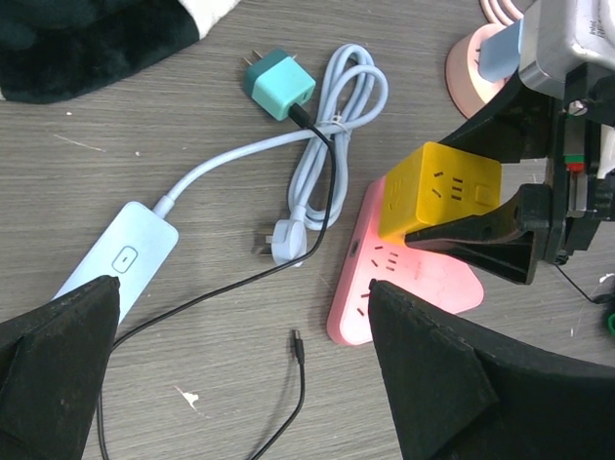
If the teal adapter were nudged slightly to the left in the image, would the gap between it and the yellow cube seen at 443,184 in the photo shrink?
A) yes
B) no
B
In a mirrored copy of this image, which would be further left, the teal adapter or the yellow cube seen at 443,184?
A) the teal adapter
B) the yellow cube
B
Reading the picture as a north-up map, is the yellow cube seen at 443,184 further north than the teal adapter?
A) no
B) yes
A
